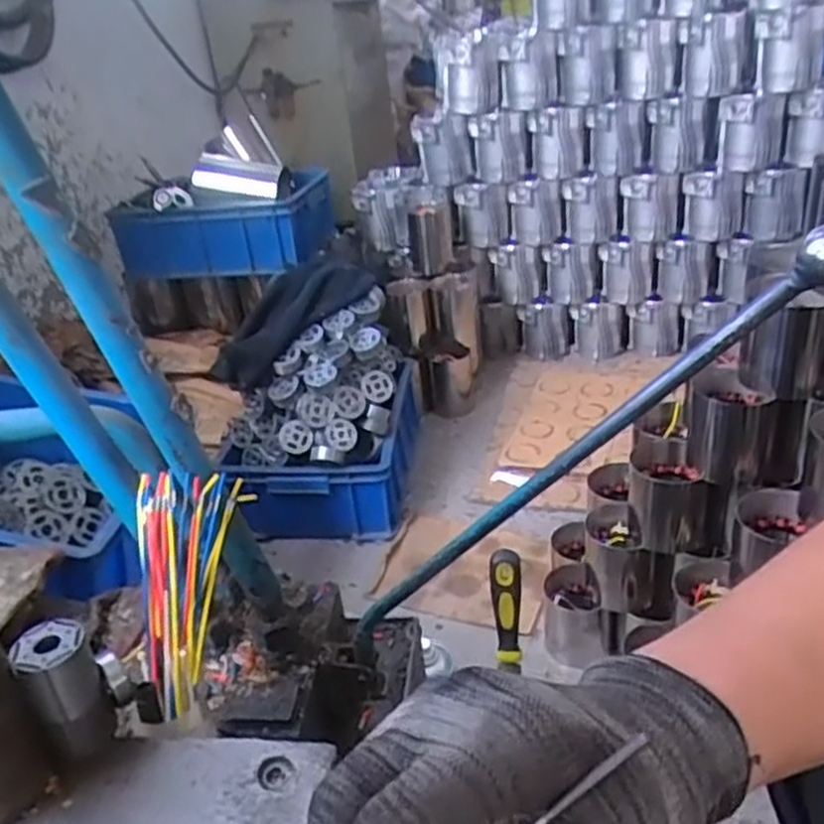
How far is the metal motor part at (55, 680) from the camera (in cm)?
44.3
